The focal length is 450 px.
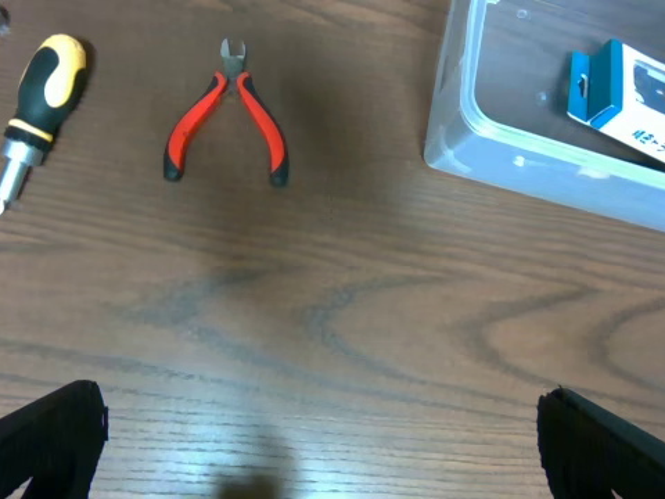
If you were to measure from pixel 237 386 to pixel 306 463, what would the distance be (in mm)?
66

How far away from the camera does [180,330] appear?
0.936 feet

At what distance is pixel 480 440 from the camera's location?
305 millimetres

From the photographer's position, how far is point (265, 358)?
0.29 m

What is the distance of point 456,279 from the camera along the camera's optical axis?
31.8 cm

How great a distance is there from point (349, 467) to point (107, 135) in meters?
0.27

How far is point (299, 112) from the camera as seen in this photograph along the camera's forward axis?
1.046 feet

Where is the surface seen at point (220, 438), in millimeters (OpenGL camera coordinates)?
(-70, -119, -280)

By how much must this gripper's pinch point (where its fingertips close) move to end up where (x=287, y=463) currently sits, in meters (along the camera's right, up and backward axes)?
(-0.026, -0.102, -0.188)

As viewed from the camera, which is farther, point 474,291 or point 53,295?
point 474,291

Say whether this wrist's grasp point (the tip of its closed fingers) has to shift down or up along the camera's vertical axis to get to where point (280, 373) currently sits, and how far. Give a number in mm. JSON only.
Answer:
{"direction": "down", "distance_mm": 46}

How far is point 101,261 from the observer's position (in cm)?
28.4

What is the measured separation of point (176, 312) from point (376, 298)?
0.13 meters

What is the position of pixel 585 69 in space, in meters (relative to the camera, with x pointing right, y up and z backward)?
(0.191, 0.136, -0.341)

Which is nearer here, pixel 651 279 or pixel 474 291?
pixel 474 291

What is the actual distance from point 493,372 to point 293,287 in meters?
0.15

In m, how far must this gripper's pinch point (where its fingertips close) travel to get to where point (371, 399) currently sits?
0.21

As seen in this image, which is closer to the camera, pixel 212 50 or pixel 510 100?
pixel 212 50

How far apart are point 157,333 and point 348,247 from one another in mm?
136

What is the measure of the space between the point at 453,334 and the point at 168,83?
0.26 metres

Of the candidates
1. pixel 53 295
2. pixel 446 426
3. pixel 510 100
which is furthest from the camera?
pixel 510 100

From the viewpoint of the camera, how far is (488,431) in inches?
12.08

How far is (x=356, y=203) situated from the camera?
1.035ft

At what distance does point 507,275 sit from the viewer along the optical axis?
0.33m

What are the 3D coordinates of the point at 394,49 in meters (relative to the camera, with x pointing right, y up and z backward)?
(0.046, 0.150, -0.337)

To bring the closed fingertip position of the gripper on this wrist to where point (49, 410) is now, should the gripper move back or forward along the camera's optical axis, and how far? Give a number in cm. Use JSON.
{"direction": "back", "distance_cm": 1.9}

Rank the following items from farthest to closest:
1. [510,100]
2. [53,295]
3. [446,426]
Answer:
1. [510,100]
2. [446,426]
3. [53,295]
